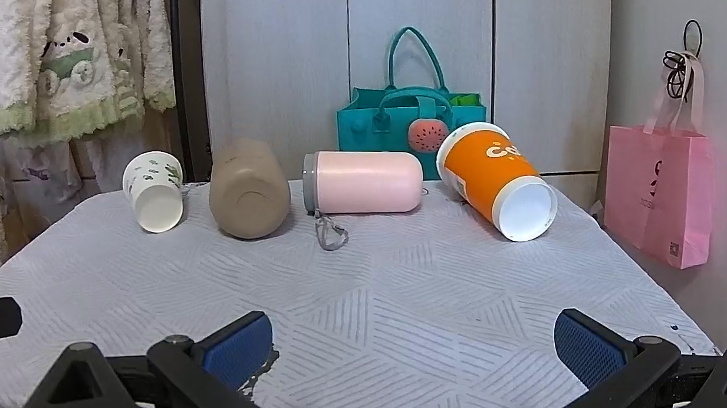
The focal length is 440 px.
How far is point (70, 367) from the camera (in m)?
0.066
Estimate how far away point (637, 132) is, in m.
0.869
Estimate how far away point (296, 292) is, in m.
0.300
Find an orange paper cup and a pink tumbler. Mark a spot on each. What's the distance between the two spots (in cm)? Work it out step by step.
Orange paper cup: at (479, 162), depth ≈ 41.2 cm
Pink tumbler: at (341, 183), depth ≈ 40.6 cm
Difference across the image ≈ 13.1 cm
Depth difference = 41.2 − 40.6 = 0.6 cm
Distance = √(difference across the image² + depth difference²) = √(13.1² + 0.6²) = 13.1 cm
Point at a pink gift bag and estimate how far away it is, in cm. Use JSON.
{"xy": [659, 181], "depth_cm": 79.9}
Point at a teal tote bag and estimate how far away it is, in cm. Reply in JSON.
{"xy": [377, 119], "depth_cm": 82.5}
